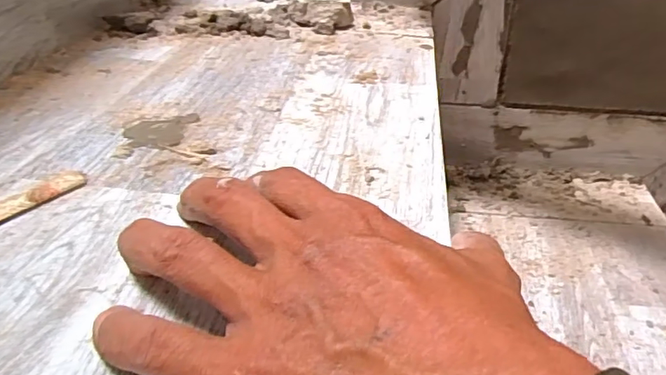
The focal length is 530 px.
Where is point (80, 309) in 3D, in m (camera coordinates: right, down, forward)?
(-0.088, 0.042, 0.190)

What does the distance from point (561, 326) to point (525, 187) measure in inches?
8.35

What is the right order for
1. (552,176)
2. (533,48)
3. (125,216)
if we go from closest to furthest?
(125,216) < (533,48) < (552,176)

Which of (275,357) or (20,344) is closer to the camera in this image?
(275,357)

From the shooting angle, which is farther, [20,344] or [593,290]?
[593,290]

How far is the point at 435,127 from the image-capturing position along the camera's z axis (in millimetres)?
320

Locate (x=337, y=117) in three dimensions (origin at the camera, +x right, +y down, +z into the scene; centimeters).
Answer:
(0.3, -4.3, 32.5)

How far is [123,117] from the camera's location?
1.030ft

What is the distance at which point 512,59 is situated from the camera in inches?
22.28

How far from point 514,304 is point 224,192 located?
0.106 metres

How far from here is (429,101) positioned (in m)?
0.352

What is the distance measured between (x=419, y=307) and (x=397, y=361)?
1.6 centimetres

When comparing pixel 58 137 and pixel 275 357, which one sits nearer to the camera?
pixel 275 357

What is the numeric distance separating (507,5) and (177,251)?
482mm

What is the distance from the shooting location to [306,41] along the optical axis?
44.6cm

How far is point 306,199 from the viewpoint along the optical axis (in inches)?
7.68

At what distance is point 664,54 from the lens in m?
0.538

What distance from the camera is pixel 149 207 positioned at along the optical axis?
242mm

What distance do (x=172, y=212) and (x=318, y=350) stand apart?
12.0 cm

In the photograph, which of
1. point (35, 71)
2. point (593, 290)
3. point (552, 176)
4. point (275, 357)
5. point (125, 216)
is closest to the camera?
point (275, 357)

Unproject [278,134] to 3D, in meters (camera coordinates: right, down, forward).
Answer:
(-0.031, -0.030, 0.304)

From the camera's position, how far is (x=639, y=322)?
17.00 inches

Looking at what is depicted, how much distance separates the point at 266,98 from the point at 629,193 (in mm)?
462
